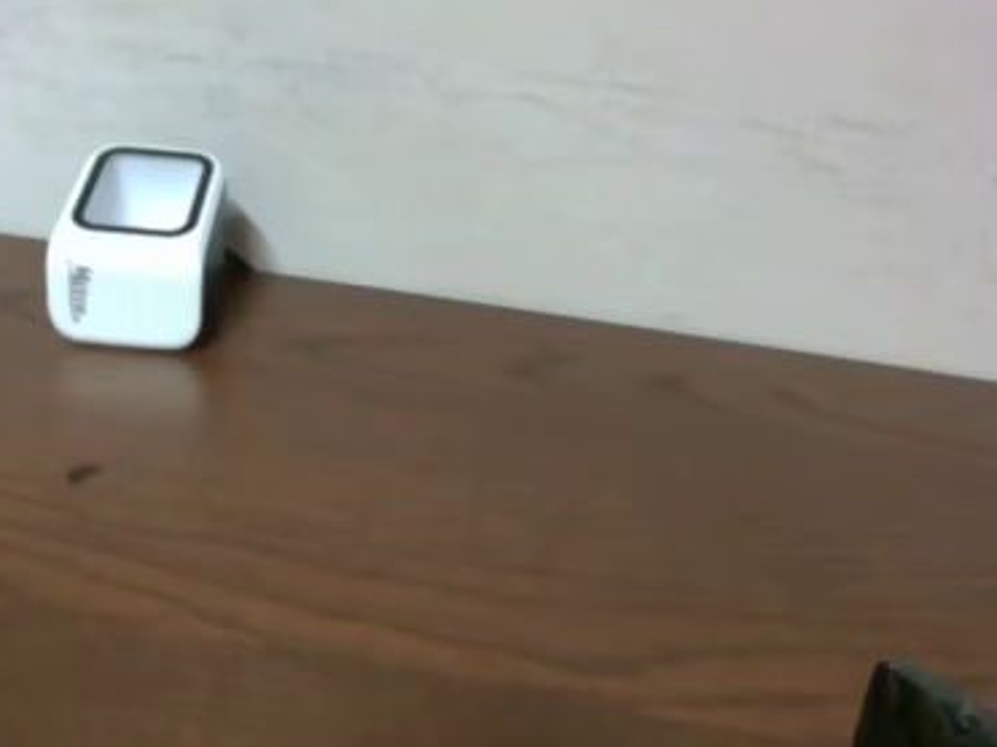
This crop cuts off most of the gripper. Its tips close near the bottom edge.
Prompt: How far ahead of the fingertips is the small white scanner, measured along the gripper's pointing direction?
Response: Looks like 405 mm.

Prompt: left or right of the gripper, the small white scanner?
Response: Left for the small white scanner.

